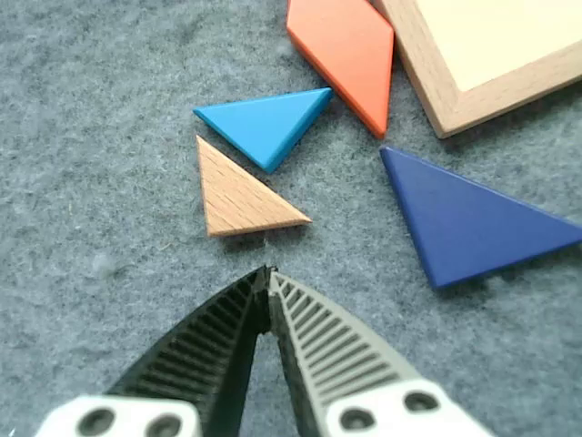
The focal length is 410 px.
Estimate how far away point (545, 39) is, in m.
0.129
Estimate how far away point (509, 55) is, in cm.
13.0
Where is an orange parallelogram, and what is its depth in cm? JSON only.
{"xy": [346, 50], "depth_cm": 13.2}
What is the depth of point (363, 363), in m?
0.084
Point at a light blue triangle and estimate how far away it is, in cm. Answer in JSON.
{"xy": [265, 123], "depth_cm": 13.4}
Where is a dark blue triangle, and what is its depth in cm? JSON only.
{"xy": [473, 223], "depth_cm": 12.2}
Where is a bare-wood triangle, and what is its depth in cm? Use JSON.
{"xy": [238, 195], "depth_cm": 13.3}
